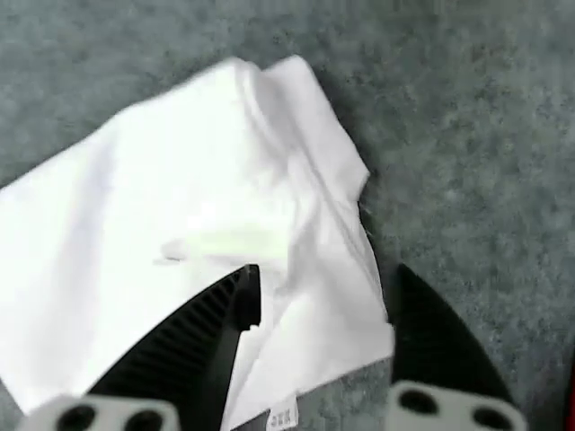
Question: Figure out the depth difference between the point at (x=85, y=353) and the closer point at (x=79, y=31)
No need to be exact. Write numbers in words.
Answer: thirty-five millimetres

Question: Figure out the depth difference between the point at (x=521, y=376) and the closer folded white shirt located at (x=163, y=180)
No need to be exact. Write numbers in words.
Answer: thirty-three millimetres

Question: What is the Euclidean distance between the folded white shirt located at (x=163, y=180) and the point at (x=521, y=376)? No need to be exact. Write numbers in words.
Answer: two hundred three millimetres

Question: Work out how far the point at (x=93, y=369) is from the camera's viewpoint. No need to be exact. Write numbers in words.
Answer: one hundred ninety-seven millimetres

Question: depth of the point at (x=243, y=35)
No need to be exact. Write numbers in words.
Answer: one hundred sixty-three millimetres

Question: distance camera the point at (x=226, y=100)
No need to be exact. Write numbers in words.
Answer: one hundred sixty-nine millimetres

